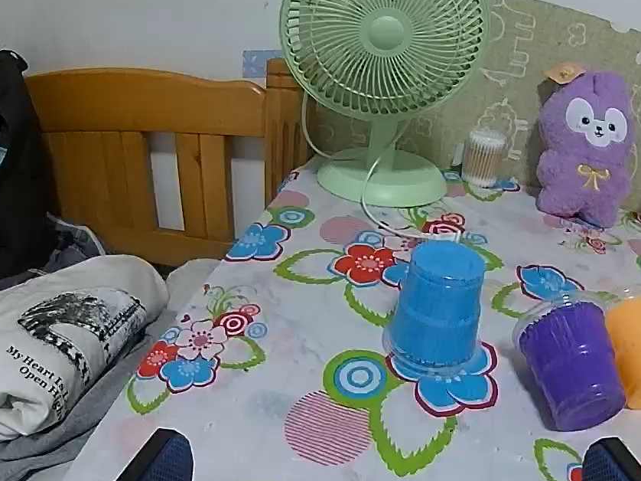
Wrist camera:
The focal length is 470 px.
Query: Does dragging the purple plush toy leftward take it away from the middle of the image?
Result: no
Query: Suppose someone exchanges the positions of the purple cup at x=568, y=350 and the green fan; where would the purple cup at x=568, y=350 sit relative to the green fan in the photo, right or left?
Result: left
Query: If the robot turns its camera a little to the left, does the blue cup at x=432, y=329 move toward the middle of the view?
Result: no
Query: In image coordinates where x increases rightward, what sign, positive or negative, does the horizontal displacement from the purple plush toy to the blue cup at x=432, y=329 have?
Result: negative
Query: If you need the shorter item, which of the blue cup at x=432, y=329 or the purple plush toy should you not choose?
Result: the purple plush toy
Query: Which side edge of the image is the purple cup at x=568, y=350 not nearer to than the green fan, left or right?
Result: left
